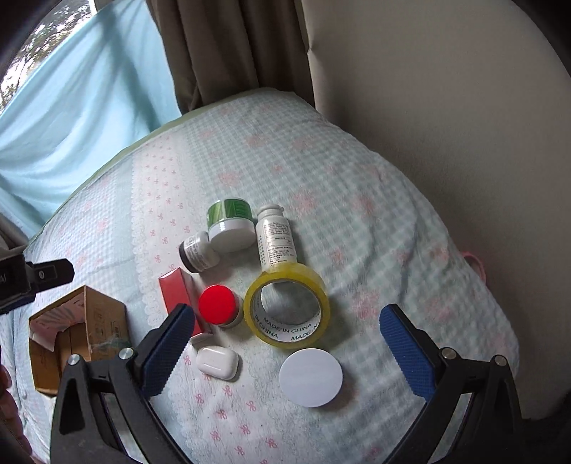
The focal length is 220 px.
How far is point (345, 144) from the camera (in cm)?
42.9
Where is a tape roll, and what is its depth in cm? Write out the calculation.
Position in the image: (276, 334)
Endpoints: (243, 305), (329, 305)
Size in pixels = 329 − 243 = 86 px
Actual size ≈ 9.4 cm
Depth = focal length × actual size ÷ size in pixels = 220 × 9.4 ÷ 86 = 24.0 cm
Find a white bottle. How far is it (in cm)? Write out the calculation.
Position in the image: (276, 247)
Endpoints: (257, 239), (291, 231)
Size in pixels = √((291 − 257)² + (239 − 231)²) = 35 px
Actual size ≈ 4.8 cm
Depth = focal length × actual size ÷ size in pixels = 220 × 4.8 ÷ 35 = 30.2 cm
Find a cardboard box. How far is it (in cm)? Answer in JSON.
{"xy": [110, 332], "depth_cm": 24.0}
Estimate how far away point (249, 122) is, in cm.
49.4
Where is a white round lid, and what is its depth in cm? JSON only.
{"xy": [310, 376], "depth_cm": 20.6}
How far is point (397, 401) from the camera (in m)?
0.197
